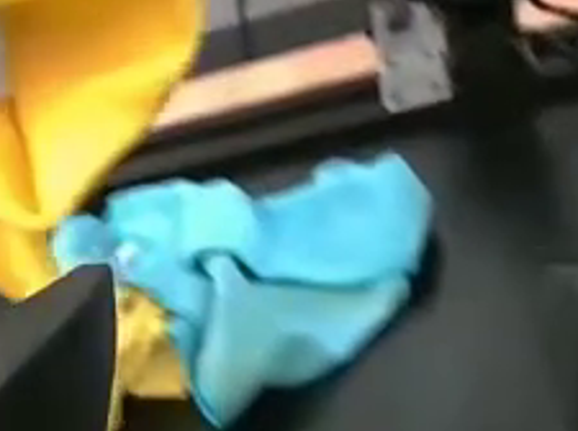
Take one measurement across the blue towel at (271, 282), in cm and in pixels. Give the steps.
Real size ~ 12.6 cm
Edge pixels: (219, 181), (319, 375)
Apparent size = sqrt((319 - 219)**2 + (375 - 181)**2) = 218 px
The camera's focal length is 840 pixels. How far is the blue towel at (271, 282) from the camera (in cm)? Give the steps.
Distance from the camera = focal length * real size / apparent size = 840 * 12.6 / 218 = 48.6 cm
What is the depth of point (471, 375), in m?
0.434
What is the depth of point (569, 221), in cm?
50.0
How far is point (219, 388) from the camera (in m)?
0.431
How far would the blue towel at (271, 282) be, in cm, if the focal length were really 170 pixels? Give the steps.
Distance from the camera = focal length * real size / apparent size = 170 * 12.6 / 218 = 9.8 cm
